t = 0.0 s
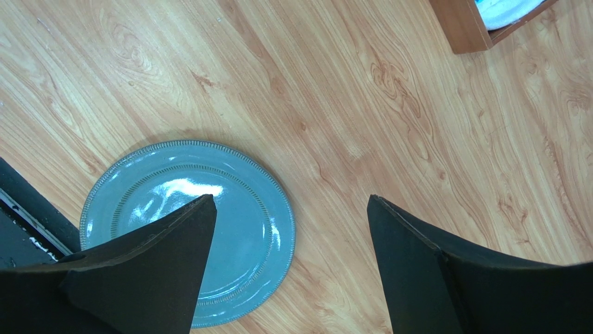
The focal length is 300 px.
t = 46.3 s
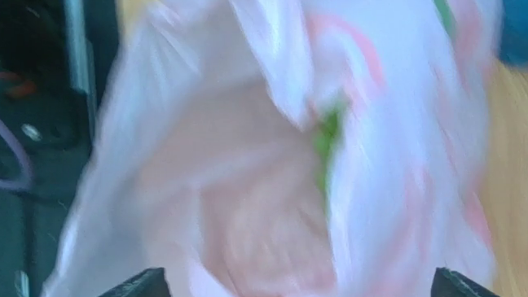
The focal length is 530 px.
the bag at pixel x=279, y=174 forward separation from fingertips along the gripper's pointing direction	25.2 centimeters.
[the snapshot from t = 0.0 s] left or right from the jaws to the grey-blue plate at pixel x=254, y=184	Left.
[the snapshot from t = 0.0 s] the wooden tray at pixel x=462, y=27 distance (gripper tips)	26.5 centimeters.
